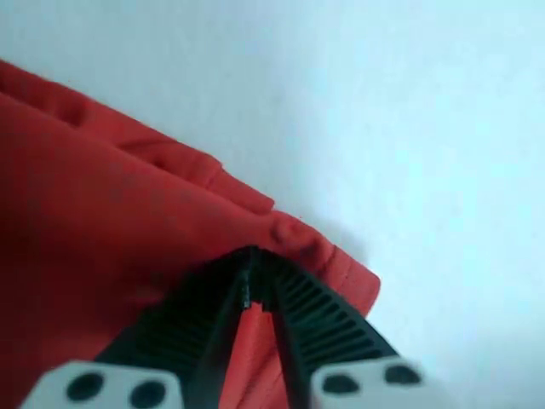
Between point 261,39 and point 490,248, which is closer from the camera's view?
point 261,39

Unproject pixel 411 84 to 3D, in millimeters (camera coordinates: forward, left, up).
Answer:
(114, -39, 35)

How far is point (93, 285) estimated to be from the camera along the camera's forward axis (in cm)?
11.5

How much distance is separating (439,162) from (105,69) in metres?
0.102

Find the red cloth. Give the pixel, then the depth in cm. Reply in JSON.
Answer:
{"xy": [128, 195], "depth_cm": 11.1}

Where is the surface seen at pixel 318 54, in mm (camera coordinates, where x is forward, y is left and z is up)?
(109, -10, 43)

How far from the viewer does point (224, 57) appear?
4.22 inches

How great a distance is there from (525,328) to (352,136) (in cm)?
9.7

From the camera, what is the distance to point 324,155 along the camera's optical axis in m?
0.116

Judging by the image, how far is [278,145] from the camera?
0.375 feet

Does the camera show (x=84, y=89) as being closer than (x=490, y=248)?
Yes

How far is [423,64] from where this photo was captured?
0.113 meters

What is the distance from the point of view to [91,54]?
104 mm

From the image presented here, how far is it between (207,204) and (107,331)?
5.1 centimetres

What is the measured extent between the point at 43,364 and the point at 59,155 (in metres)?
0.066

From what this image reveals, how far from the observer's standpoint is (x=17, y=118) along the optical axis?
102mm

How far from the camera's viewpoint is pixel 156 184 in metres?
0.112
